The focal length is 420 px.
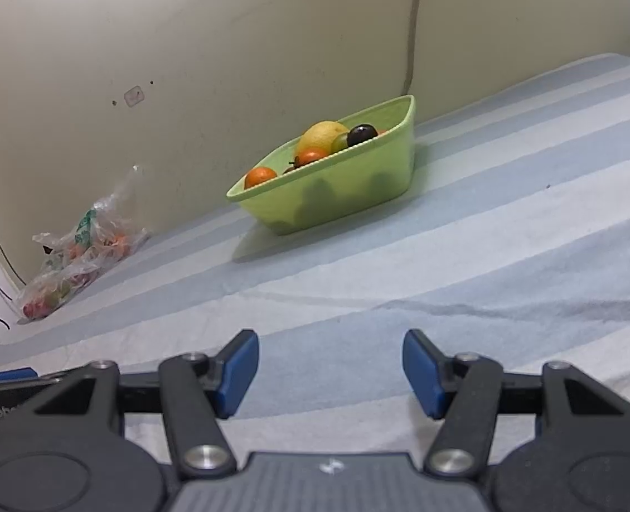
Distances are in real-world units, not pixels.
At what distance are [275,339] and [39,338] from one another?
0.453 meters

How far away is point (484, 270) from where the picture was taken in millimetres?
200

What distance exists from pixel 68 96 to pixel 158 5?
222mm

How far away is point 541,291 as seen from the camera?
6.62 inches

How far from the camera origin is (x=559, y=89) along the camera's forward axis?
37.6 cm

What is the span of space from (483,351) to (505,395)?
0.256 feet

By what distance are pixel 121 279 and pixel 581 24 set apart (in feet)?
2.393

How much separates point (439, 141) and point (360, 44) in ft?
0.636

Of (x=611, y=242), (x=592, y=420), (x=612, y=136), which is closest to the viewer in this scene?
(x=592, y=420)

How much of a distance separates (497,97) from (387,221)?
0.961 feet

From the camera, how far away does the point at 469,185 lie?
285mm

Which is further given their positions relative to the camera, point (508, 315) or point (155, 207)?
point (155, 207)

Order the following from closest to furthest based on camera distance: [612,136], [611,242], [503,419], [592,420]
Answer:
[592,420] → [503,419] → [611,242] → [612,136]

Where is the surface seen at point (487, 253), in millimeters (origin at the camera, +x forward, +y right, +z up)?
(210, 92, 1)

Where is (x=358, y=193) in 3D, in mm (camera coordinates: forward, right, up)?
(324, 34, 49)

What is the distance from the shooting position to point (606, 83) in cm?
32.8

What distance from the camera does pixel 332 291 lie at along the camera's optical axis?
10.02 inches

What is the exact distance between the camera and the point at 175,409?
74 mm

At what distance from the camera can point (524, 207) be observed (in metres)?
0.226

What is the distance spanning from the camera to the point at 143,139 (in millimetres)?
591

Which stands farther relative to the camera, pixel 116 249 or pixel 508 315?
pixel 116 249

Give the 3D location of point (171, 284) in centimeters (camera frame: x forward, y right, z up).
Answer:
(40.4, -14.5, -2.9)

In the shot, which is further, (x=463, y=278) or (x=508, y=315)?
(x=463, y=278)
